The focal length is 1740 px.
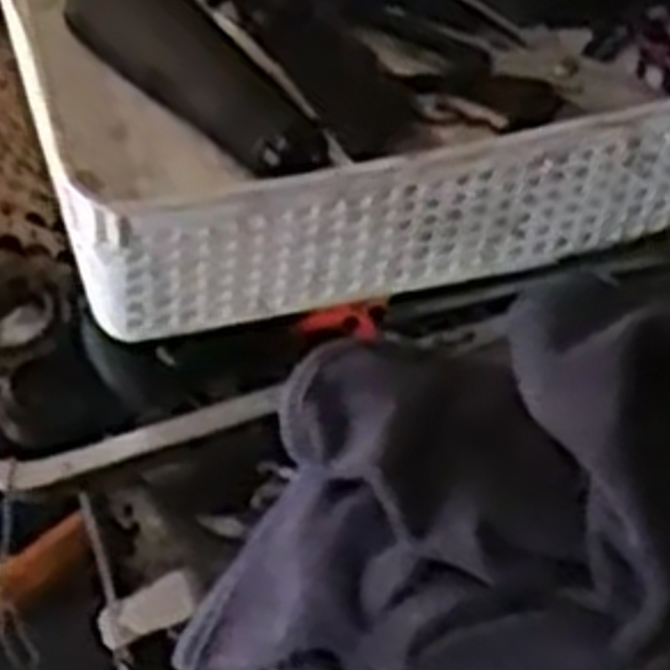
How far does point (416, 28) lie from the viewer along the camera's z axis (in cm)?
76.2

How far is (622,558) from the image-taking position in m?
0.56

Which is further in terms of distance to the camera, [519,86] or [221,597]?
[519,86]

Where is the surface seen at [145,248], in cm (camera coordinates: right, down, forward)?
(-6.4, -2.9, 60.1)

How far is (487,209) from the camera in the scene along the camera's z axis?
0.64 m

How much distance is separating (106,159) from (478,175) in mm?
161

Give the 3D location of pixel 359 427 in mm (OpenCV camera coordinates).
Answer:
(8, 32, 590)

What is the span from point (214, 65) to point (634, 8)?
0.649ft

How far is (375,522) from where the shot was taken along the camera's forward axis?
0.58 metres

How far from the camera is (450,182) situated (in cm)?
61.7

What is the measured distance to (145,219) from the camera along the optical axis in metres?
0.59

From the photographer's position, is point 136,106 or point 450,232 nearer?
point 450,232

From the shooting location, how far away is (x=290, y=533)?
0.60 metres

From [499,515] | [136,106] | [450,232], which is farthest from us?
[136,106]

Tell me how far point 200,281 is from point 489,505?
0.442ft

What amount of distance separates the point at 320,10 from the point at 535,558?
276 millimetres

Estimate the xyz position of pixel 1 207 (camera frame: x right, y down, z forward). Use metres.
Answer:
(-0.138, -0.052, 0.736)

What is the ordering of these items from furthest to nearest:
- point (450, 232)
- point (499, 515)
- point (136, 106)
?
point (136, 106), point (450, 232), point (499, 515)

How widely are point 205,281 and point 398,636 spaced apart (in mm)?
146

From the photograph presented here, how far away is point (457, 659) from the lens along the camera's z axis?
0.56 metres

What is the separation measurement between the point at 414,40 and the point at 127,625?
11.16 inches

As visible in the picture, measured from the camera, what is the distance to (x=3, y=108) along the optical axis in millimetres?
766
